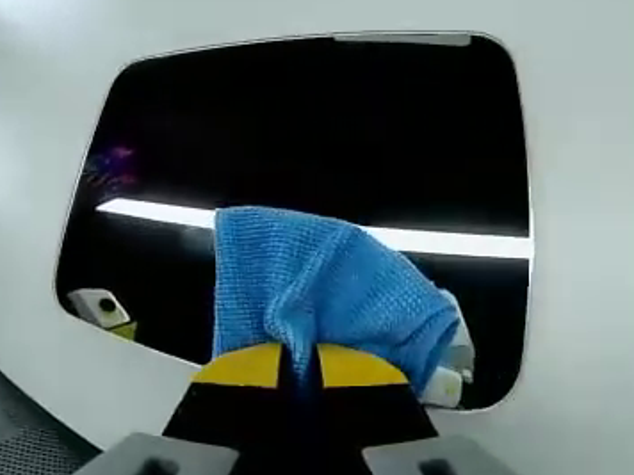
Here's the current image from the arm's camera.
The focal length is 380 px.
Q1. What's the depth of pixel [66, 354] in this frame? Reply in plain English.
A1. Approximately 17.0 cm.

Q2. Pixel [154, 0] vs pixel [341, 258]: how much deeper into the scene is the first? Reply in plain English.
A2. Pixel [154, 0] is 9.8 cm farther back.

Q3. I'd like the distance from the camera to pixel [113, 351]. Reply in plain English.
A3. It's about 16.2 cm away.

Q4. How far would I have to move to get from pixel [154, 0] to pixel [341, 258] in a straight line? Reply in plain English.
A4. Looks like 24.1 cm.

